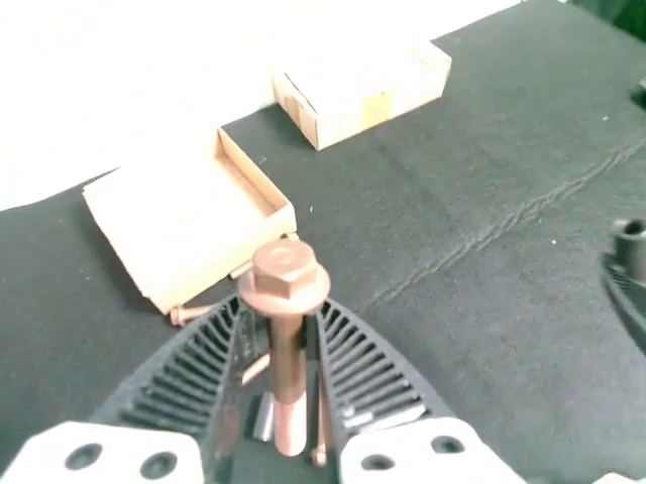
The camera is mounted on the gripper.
What is the Euclidean distance between the spot at (348, 19) and the spot at (437, 366), in inches? 16.7 inches
How far off is the spot at (69, 209) from the spot at (519, 78), in inches? 22.2 inches
Checking: how far is the spot at (519, 78) from my camera right now, in inches? 23.4 inches
Report the depth value at the spot at (348, 19). Give it in inches. 22.4 inches
Give me the range from the camera to the spot at (437, 366). Give it in inches. 15.4 inches
Which lies at a shorter distance from the camera: the spot at (579, 46) or the spot at (69, 209)? the spot at (69, 209)
